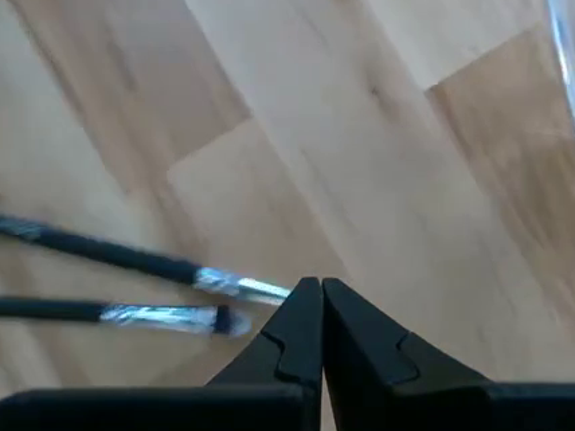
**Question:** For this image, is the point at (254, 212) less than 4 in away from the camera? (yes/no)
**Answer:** no

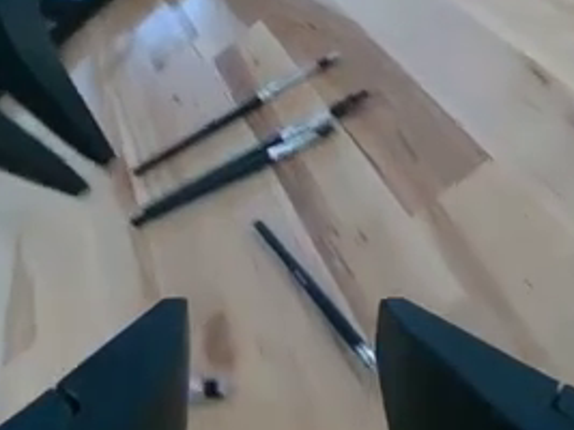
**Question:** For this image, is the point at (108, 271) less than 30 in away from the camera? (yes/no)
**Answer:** yes

